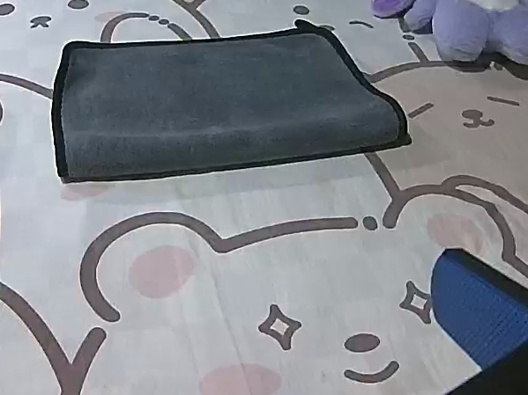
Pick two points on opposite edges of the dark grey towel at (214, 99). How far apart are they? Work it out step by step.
Physical size ≈ 29.9 cm
Opposite edges: (52, 114), (371, 86)
Size in pixels = √((371 − 52)² + (114 − 86)²) = 320 px
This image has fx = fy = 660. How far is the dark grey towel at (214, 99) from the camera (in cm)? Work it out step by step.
Depth = focal length × physical size / size in pixels = 660 × 29.9 / 320 = 61.7 cm
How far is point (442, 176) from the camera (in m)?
0.544
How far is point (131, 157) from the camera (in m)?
0.515
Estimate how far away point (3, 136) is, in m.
0.558
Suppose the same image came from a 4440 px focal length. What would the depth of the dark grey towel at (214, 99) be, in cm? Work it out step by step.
Depth = focal length × physical size / size in pixels = 4440 × 29.9 / 320 = 414.9 cm
